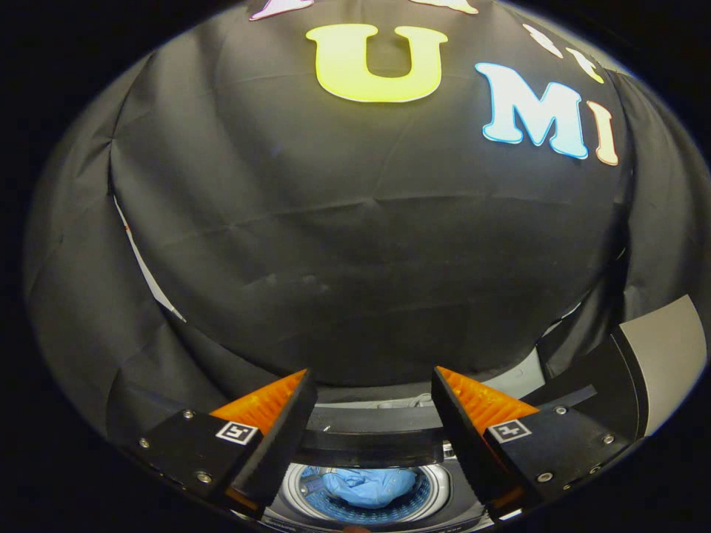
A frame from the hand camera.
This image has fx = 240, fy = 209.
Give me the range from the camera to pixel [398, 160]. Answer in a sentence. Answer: Looking through the camera, pixel [398, 160] is about 495mm away.
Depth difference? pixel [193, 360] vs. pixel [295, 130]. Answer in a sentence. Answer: With pixel [295, 130] set to zero depth, pixel [193, 360] sits at 91mm.
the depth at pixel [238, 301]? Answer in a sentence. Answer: Seen from the camera, pixel [238, 301] lies at a depth of 590mm.
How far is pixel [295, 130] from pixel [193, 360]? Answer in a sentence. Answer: Pixel [193, 360] lies at a distance from pixel [295, 130] of about 706mm.
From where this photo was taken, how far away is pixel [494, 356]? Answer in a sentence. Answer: Pixel [494, 356] appears at a camera distance of 919mm.
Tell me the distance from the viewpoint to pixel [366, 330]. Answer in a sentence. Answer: The estimated depth of pixel [366, 330] from the camera is 753mm.
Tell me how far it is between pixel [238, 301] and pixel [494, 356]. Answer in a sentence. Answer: The segment joining pixel [238, 301] and pixel [494, 356] has a length of 1076mm.
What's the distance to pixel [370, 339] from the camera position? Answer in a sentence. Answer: Pixel [370, 339] lies at roughly 778mm from the camera.
